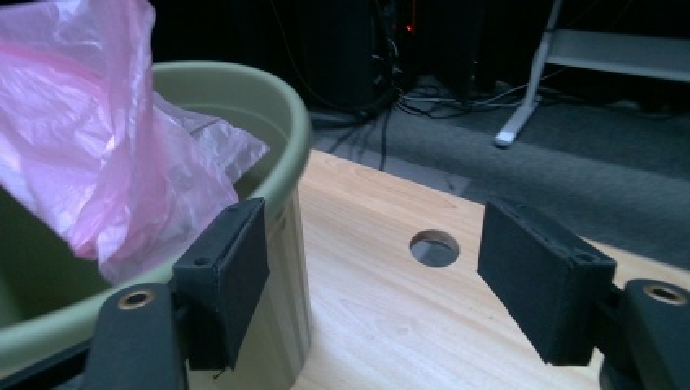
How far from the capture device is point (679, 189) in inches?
50.16

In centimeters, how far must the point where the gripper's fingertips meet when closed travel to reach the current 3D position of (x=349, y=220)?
28.7

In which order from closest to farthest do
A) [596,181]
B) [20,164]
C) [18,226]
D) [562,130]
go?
[20,164] → [18,226] → [596,181] → [562,130]

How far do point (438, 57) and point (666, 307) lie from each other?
1909mm

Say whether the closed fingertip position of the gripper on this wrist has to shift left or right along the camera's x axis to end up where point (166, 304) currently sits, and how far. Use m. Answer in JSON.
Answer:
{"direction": "left", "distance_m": 0.039}

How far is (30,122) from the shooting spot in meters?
0.15

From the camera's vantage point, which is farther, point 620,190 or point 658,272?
point 620,190

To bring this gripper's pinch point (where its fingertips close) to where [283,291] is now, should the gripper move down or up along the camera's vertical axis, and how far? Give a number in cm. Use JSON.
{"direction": "down", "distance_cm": 4.9}

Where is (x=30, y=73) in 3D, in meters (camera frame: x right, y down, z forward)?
(-0.136, -0.053, 0.153)

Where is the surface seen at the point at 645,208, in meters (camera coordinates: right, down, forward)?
(1.047, 0.049, 1.222)

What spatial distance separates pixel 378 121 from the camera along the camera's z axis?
1.79 metres

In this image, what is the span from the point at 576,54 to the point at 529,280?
1819mm

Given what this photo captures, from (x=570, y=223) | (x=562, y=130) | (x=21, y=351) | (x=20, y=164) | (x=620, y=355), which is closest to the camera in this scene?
(x=620, y=355)

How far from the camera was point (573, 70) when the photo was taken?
1694mm

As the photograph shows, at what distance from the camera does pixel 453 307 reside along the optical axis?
30.9 centimetres

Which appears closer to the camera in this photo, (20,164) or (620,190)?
(20,164)

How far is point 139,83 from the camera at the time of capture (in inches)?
5.70

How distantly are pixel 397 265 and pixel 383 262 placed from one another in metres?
0.01

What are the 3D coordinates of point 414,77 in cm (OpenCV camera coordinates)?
(39.2, -66.1, 198.3)

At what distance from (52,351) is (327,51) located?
1.54m

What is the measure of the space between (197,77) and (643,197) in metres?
1.55

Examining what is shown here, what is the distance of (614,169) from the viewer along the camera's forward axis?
4.530ft

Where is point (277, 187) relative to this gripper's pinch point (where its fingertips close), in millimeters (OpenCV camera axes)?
(-36, -9, 31)

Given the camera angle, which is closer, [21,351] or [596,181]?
[21,351]

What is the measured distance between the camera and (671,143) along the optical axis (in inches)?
57.69

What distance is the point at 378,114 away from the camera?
182.9 centimetres

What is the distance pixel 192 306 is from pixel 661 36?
1.93 m
